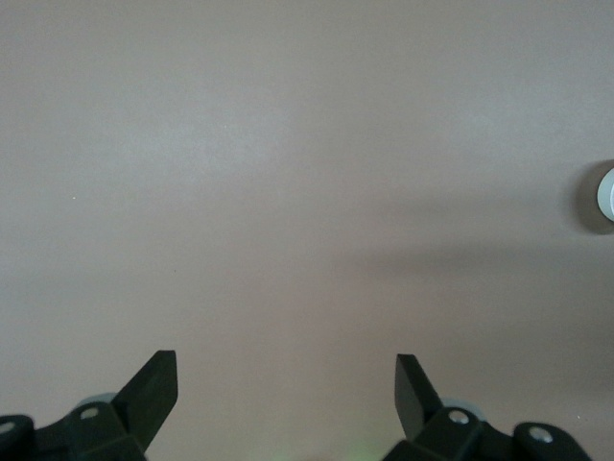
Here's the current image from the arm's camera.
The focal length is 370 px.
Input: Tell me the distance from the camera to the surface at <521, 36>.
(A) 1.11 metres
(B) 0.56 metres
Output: B
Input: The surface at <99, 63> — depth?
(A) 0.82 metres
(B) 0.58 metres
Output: B
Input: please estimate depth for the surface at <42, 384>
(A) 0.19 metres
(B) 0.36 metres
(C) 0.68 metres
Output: C
